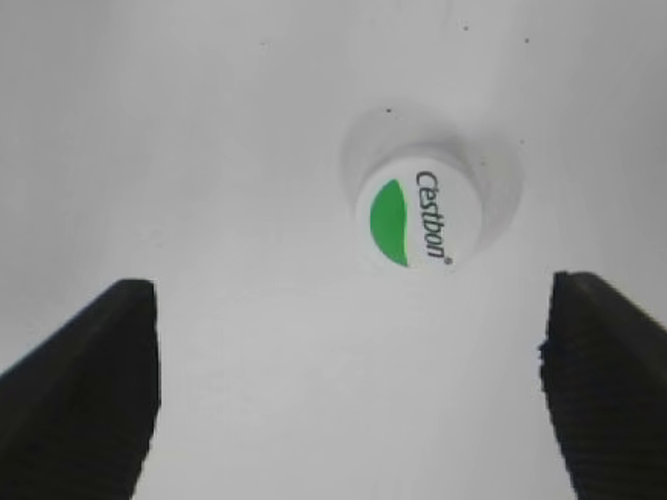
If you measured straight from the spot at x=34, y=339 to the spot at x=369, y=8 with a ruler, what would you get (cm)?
12 cm

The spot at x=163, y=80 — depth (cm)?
18 cm

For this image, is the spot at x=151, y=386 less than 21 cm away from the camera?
Yes

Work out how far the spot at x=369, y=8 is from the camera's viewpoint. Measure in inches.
7 in

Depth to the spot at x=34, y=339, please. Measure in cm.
20 cm

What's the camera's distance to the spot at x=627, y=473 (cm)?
9 cm

